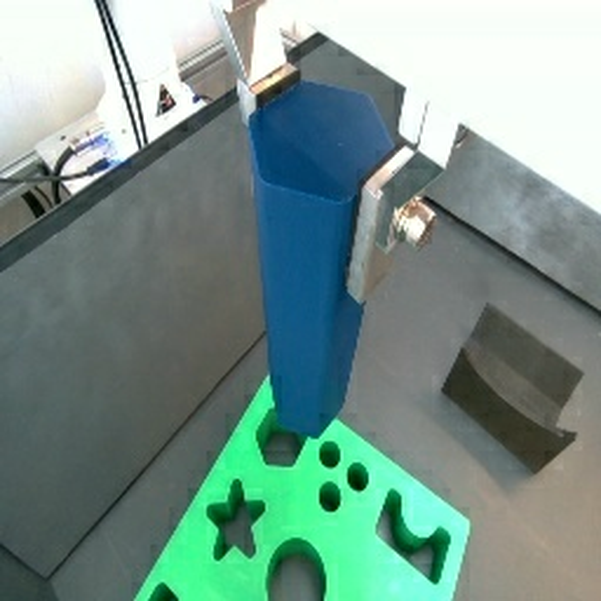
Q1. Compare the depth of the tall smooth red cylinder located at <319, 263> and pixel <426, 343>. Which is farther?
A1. Not in frame

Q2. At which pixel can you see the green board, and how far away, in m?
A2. <242, 451>, 0.377m

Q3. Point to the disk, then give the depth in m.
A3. Not found

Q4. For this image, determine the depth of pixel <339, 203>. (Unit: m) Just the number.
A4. 0.114

